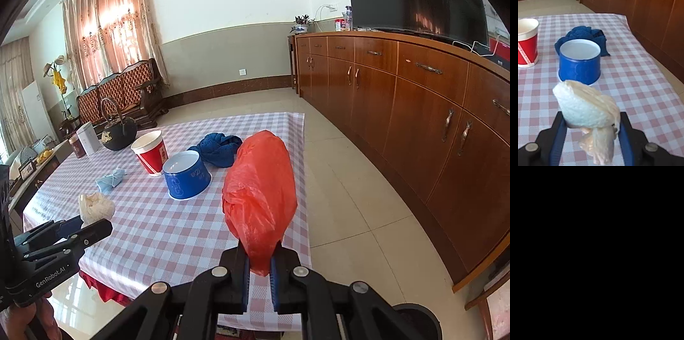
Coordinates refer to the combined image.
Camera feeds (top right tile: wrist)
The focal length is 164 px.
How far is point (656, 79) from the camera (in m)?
0.31
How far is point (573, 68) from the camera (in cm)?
26.2
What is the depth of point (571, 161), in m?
0.18
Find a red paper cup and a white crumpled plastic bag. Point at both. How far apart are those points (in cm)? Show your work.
Red paper cup: pixel (523, 43), depth ~ 27.0 cm
White crumpled plastic bag: pixel (587, 106), depth ~ 10.0 cm
Difference in the image plane ~ 13.9 cm
Depth difference = 27.0 - 10.0 = 17.0 cm
Straight-line distance = sqrt(difference in the image plane**2 + depth difference**2) = sqrt(13.9**2 + 17.0**2) = 22.0 cm
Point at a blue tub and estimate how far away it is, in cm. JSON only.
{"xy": [580, 63], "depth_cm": 25.6}
